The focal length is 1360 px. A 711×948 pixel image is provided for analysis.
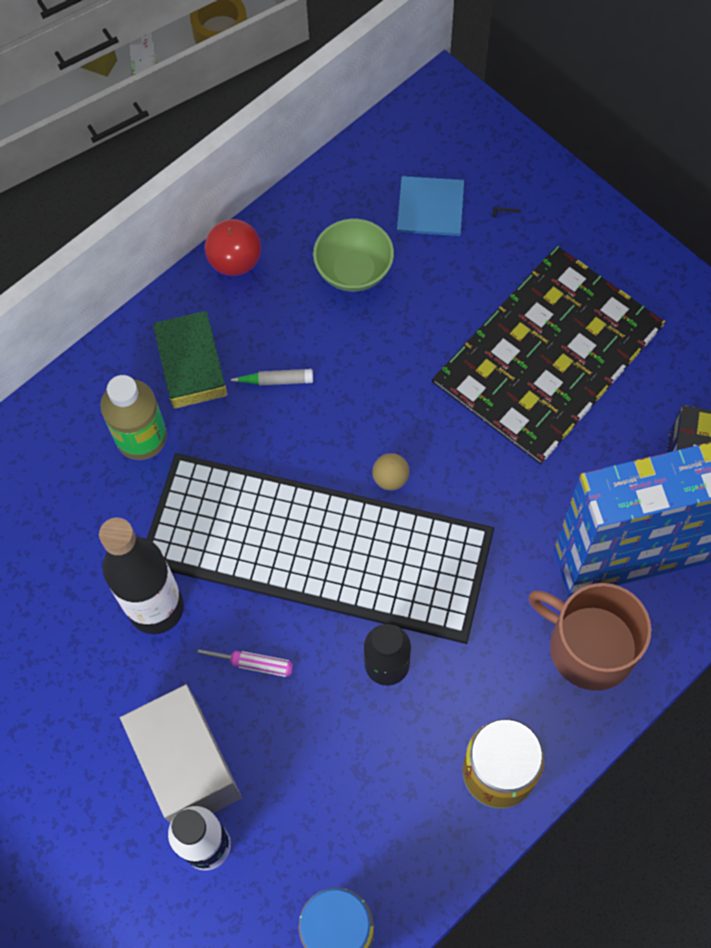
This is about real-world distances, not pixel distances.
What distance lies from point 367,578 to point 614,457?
12.06 inches

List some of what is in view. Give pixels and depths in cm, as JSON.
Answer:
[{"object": "tile", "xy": [430, 205], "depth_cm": 161.0}, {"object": "bottle", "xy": [387, 654], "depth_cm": 131.5}]

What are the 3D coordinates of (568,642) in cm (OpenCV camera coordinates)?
(22.2, 17.4, 140.7)

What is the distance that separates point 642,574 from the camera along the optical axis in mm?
1416

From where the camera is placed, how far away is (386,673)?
53.11 inches

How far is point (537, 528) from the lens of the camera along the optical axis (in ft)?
4.789

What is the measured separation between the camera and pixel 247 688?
1.400 m

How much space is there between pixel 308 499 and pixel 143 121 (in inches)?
50.70

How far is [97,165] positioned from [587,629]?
1.463m

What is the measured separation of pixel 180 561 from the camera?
143.5 centimetres

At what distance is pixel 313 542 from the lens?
1.444 metres

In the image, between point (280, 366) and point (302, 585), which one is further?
point (280, 366)

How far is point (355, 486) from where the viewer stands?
1482mm

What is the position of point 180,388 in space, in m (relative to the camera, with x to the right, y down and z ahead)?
(-0.193, -0.095, 1.496)

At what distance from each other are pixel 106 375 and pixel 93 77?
1.187 meters

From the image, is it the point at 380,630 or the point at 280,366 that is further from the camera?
the point at 280,366

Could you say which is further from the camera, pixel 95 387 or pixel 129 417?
pixel 95 387

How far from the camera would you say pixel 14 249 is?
7.880 ft
